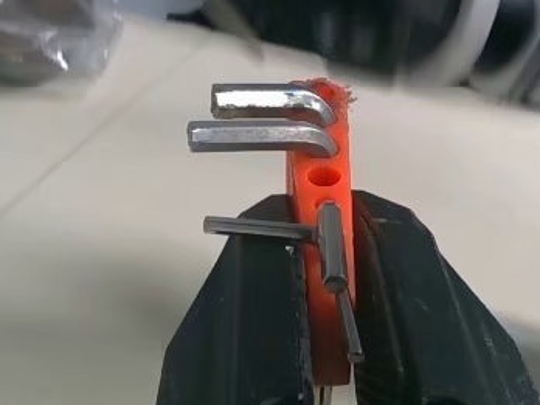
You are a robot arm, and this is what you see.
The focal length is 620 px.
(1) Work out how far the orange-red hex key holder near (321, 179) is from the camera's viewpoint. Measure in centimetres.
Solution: 8.6
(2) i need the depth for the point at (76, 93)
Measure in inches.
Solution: 18.9
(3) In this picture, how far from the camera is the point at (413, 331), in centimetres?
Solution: 6.5
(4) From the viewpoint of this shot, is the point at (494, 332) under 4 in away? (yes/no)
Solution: Yes.
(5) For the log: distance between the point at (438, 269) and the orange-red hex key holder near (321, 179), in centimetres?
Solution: 2.1
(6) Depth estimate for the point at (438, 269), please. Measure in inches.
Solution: 2.9
